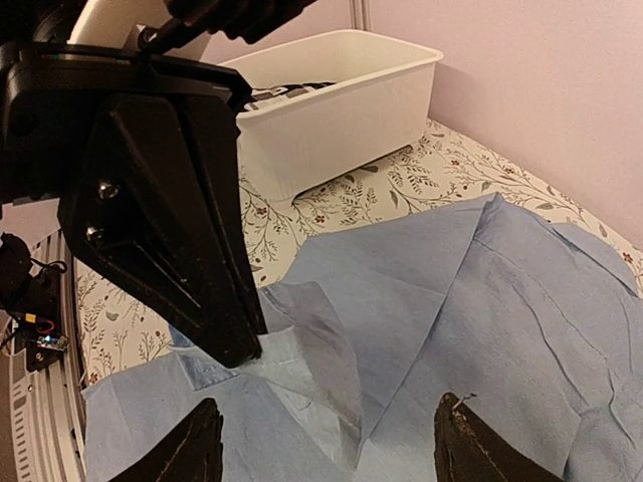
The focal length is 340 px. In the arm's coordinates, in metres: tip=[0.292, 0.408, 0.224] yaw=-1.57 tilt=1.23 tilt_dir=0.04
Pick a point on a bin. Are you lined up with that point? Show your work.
Bin: pixel (342, 110)
Spot straight below the gripper: (327, 414)
Offset right in the picture ≈ 0.017 m
Offset up in the picture ≈ 0.375 m
Picture right, in the arm's axes = (cos(yaw), sin(yaw)) = (cos(-1.57), sin(-1.57)) = (0.001, -1.000)
Picture up, in the arm's axes = (-sin(yaw), cos(yaw)) = (1.000, 0.001)
Move = offset right × picture right + offset up × picture up = 0.017 × (0.001, -1.000) + 0.375 × (1.000, 0.001) = (0.375, -0.017) m
New position = tip + move = (0.292, 0.408) + (0.375, -0.017) = (0.667, 0.391) m
Length of the move = √(0.375² + (-0.017)²) = 0.375 m
Lined up (within 0.02 m)? 0.375 ≥ 0.02, so no
